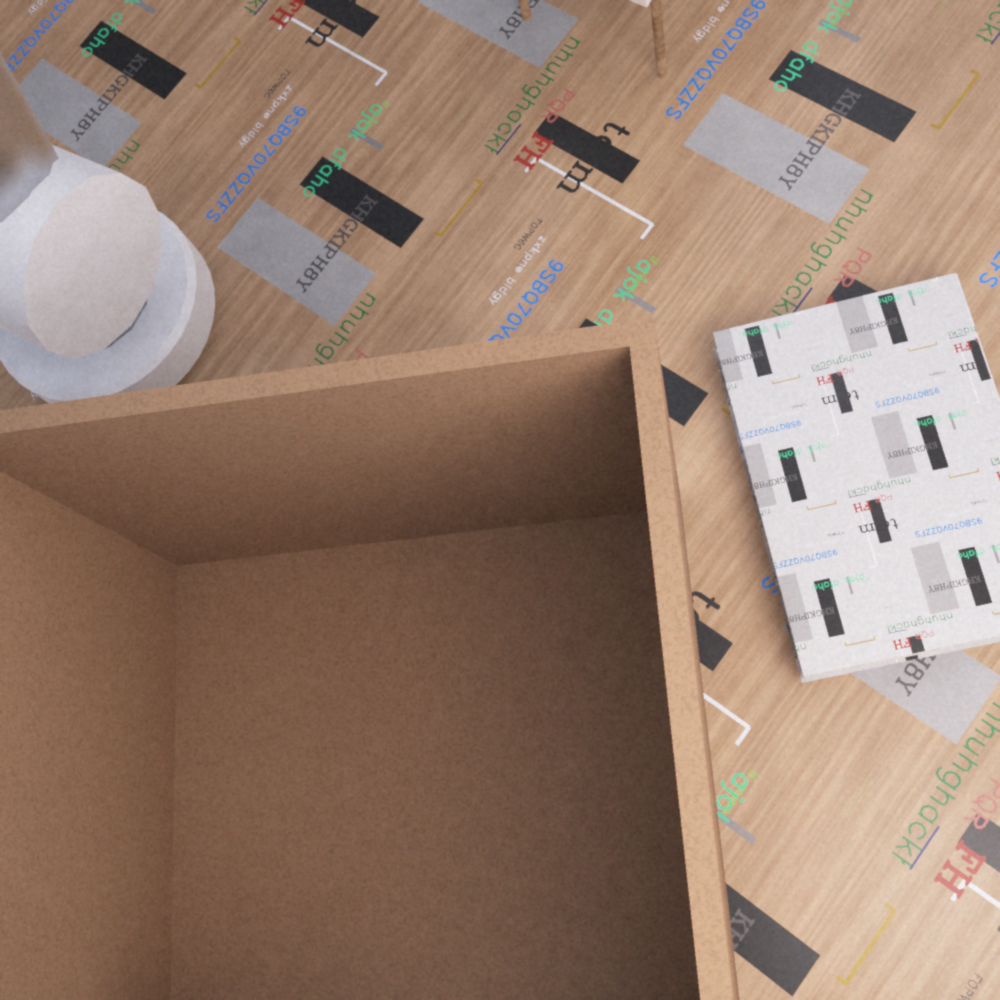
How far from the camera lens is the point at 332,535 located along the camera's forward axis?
652 millimetres

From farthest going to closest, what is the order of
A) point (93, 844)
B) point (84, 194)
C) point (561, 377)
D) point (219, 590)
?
point (219, 590), point (84, 194), point (93, 844), point (561, 377)

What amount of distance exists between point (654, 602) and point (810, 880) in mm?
157

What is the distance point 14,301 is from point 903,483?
456 mm

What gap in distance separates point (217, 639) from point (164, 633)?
0.029 metres

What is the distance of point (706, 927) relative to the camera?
380mm

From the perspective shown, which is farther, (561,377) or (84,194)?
(84,194)

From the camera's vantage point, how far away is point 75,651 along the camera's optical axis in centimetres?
56.8

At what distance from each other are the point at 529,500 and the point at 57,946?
0.986 feet

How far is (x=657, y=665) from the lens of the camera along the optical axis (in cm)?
62.3

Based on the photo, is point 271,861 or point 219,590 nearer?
point 271,861

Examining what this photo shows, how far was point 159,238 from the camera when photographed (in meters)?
0.666

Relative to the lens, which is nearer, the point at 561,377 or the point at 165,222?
the point at 561,377

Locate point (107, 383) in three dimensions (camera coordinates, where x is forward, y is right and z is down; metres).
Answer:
(0.696, -0.229, -0.068)

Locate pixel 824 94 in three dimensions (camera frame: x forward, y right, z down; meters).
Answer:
(0.703, 0.191, -0.239)

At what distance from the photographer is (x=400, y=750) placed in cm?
63.5

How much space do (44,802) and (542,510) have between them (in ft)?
0.914

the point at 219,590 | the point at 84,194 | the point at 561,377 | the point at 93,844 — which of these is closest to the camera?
the point at 561,377

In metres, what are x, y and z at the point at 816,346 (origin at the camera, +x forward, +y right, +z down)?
(0.635, 0.168, -0.082)

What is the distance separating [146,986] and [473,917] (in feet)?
0.546

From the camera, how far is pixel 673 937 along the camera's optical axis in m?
0.583

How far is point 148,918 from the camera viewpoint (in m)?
0.607

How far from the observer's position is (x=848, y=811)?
588mm
